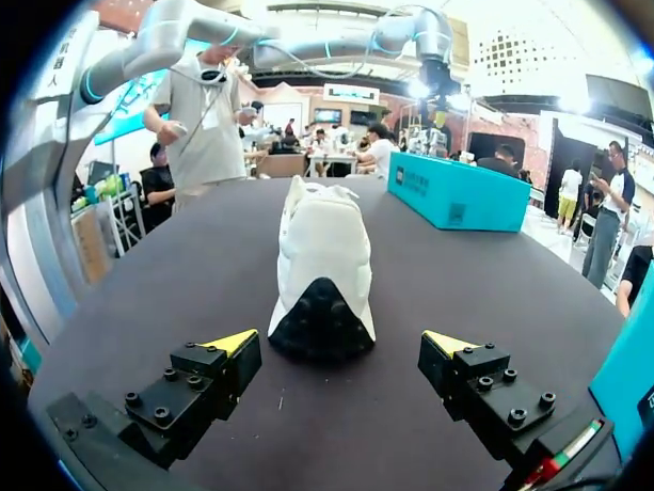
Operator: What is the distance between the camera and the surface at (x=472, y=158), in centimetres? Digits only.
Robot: 402.0
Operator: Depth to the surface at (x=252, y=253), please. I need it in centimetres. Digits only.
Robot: 32.3
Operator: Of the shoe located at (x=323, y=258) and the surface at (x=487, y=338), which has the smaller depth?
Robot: shoe located at (x=323, y=258)
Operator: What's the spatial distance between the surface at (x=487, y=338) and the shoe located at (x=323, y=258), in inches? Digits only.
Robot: 7.4
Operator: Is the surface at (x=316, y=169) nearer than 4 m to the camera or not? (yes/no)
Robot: Yes.
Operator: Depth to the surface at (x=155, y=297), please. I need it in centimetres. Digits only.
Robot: 21.6
